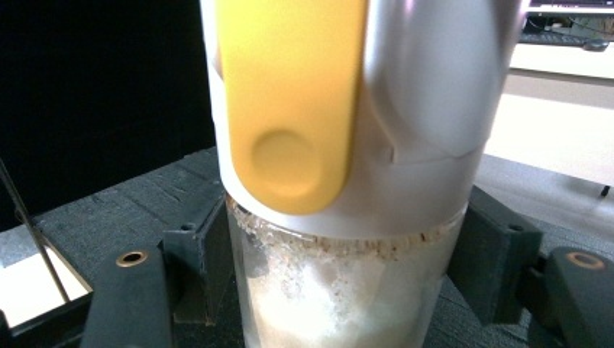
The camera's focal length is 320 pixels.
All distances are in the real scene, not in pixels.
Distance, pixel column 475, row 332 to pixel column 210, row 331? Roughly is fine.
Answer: They're about 0.25m apart.
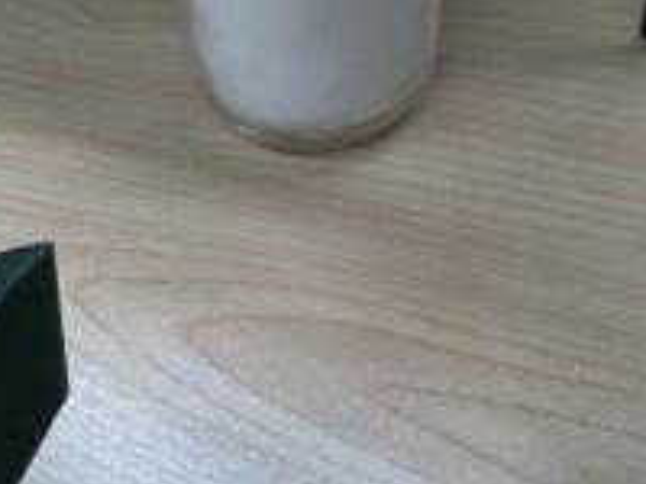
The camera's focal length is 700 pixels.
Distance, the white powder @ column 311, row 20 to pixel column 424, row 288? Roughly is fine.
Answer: They're about 0.08m apart.
